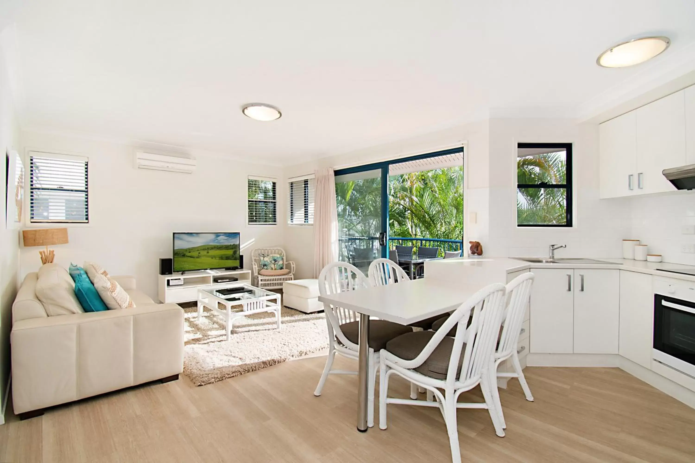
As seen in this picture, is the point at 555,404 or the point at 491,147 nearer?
the point at 555,404

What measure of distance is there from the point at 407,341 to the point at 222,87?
2616 millimetres

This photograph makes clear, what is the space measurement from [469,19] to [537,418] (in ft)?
8.17

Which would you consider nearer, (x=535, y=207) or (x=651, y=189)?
(x=651, y=189)

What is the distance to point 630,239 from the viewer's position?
3.47 meters

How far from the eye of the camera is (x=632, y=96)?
2898 millimetres

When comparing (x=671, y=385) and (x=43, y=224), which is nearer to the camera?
(x=671, y=385)

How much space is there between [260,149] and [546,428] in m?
4.99

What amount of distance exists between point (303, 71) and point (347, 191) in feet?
9.64

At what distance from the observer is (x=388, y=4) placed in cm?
192

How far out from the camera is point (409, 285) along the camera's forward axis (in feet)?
8.59

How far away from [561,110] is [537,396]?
8.96ft

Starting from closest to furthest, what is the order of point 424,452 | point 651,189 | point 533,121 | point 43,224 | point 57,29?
point 424,452 < point 57,29 < point 651,189 < point 533,121 < point 43,224

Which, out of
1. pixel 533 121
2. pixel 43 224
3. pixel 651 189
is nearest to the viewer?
pixel 651 189

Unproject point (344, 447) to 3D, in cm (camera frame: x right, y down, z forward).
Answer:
(-2, 118, 190)

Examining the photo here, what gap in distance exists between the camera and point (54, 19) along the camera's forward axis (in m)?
2.09

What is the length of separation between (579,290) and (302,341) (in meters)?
2.62

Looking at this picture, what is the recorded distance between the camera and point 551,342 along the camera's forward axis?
10.00 feet

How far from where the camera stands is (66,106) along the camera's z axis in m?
3.57

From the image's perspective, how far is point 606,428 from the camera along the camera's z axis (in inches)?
82.5

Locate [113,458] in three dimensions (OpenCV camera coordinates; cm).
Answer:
(-122, 118, 181)

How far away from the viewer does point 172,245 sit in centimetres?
538

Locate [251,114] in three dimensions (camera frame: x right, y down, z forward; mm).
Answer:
(-1016, -1237, 3686)
